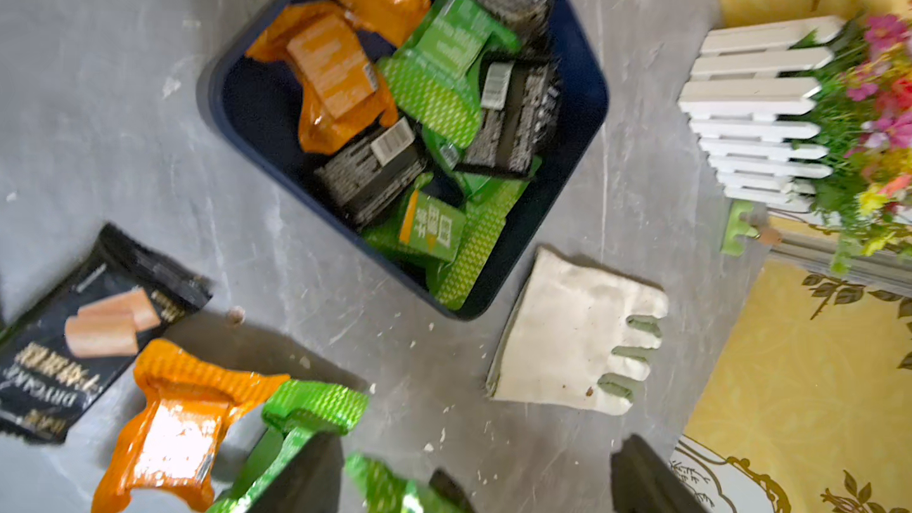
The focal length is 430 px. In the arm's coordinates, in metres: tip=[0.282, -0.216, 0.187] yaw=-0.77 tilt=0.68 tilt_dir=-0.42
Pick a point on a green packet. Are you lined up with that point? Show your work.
Green packet: pixel (307, 409)
Spot straight below the gripper: (268, 246)
Gap right in the picture ≈ 0.008 m
Gap up in the picture ≈ -0.095 m
Picture right, in the arm's axes = (cos(yaw), sin(yaw)) = (cos(-0.77), sin(-0.77)) = (0.718, -0.696)
Picture up, in the arm's axes = (-sin(yaw), cos(yaw)) = (0.696, 0.718)
Move = gap right × picture right + gap up × picture up = 0.008 × (0.718, -0.696) + (-0.095) × (0.696, 0.718) = (-0.060, -0.074) m
Target = tip + move = (0.282, -0.216) + (-0.060, -0.074) = (0.222, -0.290) m
Length of the move = √((-0.060)² + (-0.074)²) = 0.095 m
Lined up (within 0.02 m)? 0.095 ≥ 0.02, so no
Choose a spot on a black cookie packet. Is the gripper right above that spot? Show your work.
Black cookie packet: pixel (45, 370)
Spot straight below the gripper: (268, 246)
Gap right in the picture ≈ -0.094 m
Gap up in the picture ≈ -0.028 m
Picture right, in the arm's axes = (cos(yaw), sin(yaw)) = (cos(-0.77), sin(-0.77)) = (0.718, -0.696)
Picture up, in the arm's axes = (-sin(yaw), cos(yaw)) = (0.696, 0.718)
Move = gap right × picture right + gap up × picture up = -0.094 × (0.718, -0.696) + (-0.028) × (0.696, 0.718) = (-0.087, 0.045) m
Target = tip + move = (0.282, -0.216) + (-0.087, 0.045) = (0.195, -0.171) m
Length of the move = √((-0.087)² + 0.045²) = 0.098 m
Lined up (within 0.02 m)? 0.098 ≥ 0.02, so no
